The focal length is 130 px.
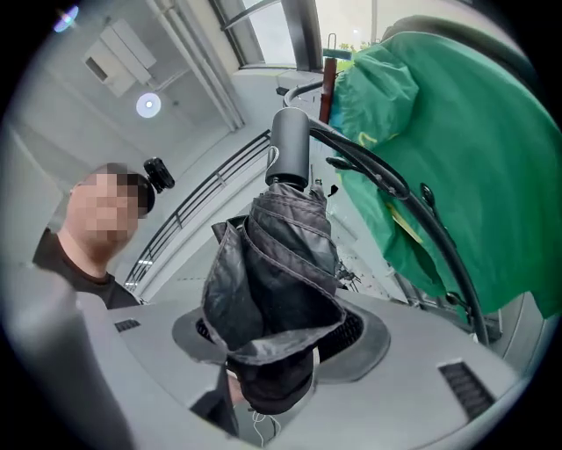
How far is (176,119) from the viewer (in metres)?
2.281

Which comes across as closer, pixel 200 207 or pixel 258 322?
pixel 258 322

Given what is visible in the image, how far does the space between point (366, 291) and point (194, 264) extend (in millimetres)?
3768

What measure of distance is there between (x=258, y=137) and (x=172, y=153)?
2389 mm

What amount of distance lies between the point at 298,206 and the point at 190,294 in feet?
12.409

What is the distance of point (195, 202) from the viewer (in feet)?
8.072

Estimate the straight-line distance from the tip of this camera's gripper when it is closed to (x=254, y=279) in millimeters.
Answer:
29

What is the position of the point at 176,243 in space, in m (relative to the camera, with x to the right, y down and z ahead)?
(-1.864, 0.369, 1.977)

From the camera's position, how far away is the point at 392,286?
1244 mm

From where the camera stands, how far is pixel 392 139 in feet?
0.622

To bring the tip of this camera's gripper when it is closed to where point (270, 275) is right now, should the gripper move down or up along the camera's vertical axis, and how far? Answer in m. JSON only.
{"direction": "up", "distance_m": 0.019}

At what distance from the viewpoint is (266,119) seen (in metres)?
2.129

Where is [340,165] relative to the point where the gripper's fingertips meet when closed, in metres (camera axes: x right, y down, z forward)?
(0.100, -0.142, 0.083)

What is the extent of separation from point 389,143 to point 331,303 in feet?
1.033

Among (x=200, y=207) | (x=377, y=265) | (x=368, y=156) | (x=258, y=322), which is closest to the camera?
(x=258, y=322)

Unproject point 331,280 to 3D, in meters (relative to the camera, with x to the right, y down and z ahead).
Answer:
(0.032, 0.038, 0.079)

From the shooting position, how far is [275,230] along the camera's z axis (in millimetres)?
89

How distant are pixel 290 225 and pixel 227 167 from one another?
2883 millimetres

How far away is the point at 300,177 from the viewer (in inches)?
3.94

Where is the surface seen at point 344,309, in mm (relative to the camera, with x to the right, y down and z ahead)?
(38, 53, 67)

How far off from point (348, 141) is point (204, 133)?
405.0 cm

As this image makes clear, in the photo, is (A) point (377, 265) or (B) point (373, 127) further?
(A) point (377, 265)

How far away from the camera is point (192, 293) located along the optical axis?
8.604ft

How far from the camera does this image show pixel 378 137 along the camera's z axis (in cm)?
19.8

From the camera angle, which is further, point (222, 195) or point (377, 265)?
point (222, 195)

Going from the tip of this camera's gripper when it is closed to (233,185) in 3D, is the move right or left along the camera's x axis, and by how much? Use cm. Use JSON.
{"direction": "left", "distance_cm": 74.3}

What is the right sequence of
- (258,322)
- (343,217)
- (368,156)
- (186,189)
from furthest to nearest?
(186,189) > (343,217) > (368,156) > (258,322)
